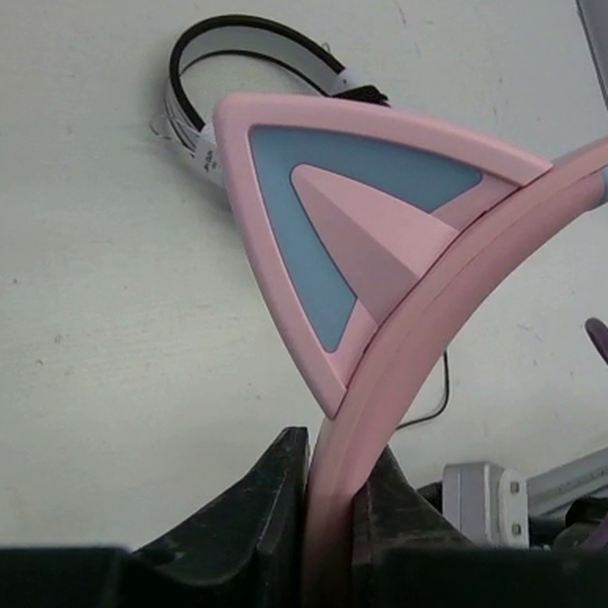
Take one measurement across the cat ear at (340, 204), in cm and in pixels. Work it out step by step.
Physical size ≈ 4.0 cm
Edges: (222, 101), (421, 275)
Apparent size = √((421 − 222)² + (275 − 101)²) = 264 px
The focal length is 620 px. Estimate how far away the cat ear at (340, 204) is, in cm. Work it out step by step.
Depth = focal length × physical size ÷ apparent size = 620 × 4.0 ÷ 264 = 9.4 cm
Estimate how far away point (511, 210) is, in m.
0.10
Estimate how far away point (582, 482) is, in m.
0.61
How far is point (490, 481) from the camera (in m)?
0.28
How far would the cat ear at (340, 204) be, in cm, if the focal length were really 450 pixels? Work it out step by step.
Depth = focal length × physical size ÷ apparent size = 450 × 4.0 ÷ 264 = 6.8 cm
